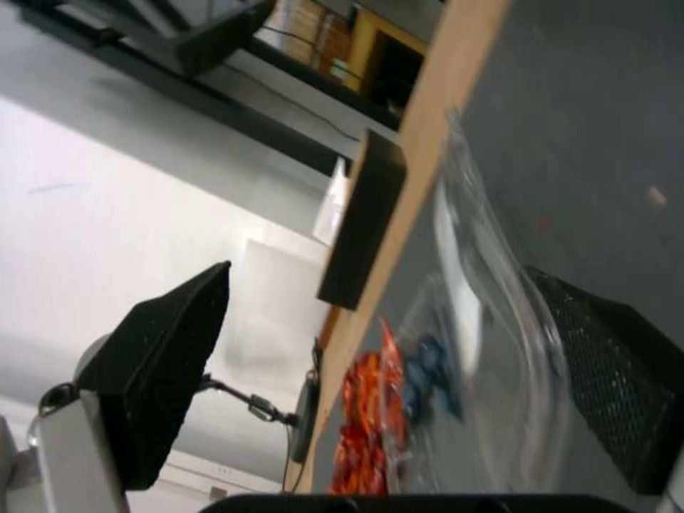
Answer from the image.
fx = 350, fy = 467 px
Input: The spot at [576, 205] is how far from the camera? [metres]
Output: 0.210 m, roughly.
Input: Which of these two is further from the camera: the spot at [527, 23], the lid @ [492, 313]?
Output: The spot at [527, 23] is further.
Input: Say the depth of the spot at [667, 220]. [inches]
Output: The spot at [667, 220] sits about 6.2 in away.
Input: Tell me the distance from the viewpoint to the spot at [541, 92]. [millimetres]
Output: I'd say 270 mm.
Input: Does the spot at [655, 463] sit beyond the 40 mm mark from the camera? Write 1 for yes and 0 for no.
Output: 1
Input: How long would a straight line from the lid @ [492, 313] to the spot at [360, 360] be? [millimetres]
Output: Straight line: 235 mm.
